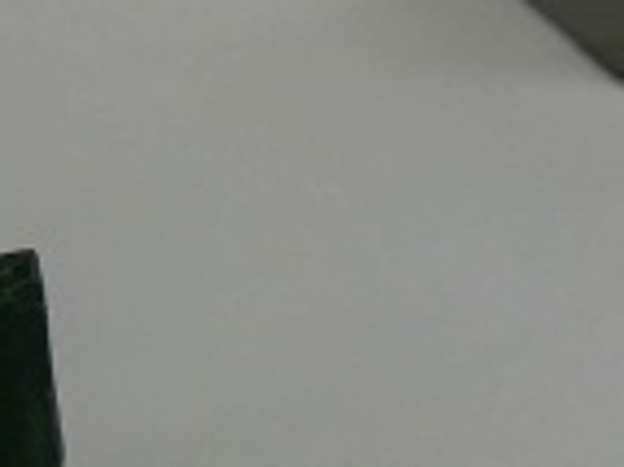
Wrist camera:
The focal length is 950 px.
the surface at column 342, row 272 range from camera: 0.247 m.
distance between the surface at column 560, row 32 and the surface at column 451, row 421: 0.187 m.
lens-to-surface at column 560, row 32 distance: 0.341 m.
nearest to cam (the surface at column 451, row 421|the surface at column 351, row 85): The surface at column 451, row 421.
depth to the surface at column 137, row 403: 0.218 m.
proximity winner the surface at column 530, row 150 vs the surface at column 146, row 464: The surface at column 146, row 464.
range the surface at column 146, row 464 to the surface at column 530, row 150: 0.149 m.
